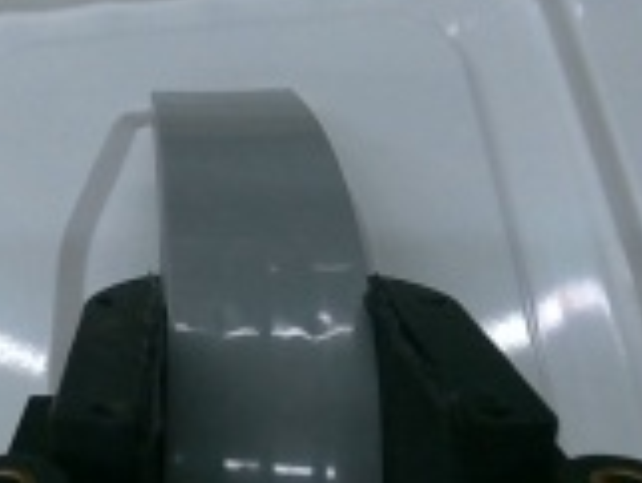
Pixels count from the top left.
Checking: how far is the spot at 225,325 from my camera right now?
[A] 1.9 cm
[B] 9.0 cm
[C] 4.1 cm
B
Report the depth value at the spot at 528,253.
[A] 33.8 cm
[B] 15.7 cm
B
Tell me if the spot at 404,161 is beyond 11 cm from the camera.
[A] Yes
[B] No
A
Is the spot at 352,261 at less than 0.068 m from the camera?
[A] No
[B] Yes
A
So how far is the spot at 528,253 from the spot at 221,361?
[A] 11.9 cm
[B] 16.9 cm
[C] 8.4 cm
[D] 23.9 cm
C
